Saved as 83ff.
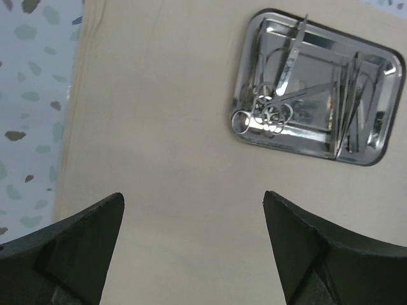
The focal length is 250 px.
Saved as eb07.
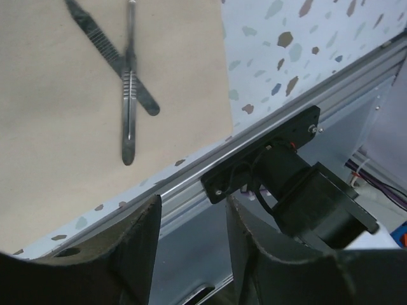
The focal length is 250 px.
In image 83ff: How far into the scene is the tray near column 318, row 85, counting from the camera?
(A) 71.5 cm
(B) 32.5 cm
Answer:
(B) 32.5 cm
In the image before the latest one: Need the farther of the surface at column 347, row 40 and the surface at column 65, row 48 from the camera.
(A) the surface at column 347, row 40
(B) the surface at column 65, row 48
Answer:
(A) the surface at column 347, row 40
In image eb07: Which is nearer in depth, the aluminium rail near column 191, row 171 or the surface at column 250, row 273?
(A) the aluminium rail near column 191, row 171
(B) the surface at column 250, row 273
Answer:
(B) the surface at column 250, row 273
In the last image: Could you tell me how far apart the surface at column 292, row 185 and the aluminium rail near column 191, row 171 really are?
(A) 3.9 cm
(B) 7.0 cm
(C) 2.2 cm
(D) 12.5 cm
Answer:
(D) 12.5 cm
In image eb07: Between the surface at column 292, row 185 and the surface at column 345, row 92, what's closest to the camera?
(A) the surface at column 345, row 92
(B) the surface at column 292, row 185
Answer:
(B) the surface at column 292, row 185
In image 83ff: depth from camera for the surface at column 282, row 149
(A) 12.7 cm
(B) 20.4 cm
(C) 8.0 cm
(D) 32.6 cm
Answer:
(D) 32.6 cm
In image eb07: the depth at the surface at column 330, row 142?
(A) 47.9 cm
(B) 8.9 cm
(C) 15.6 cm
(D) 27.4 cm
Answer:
(A) 47.9 cm
